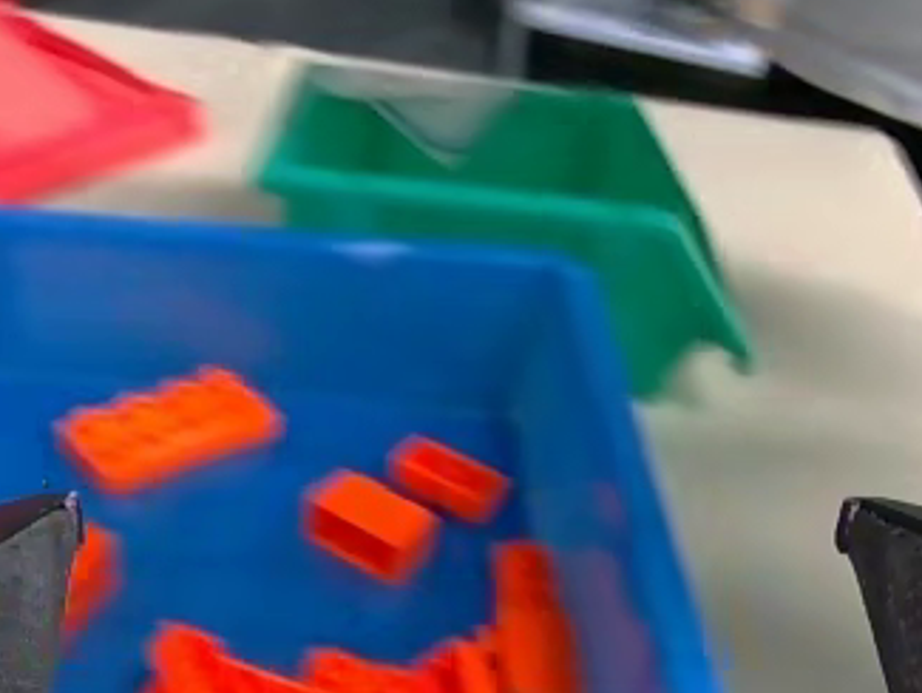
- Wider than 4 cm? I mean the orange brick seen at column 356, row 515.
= No.
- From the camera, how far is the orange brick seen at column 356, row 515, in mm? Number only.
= 306
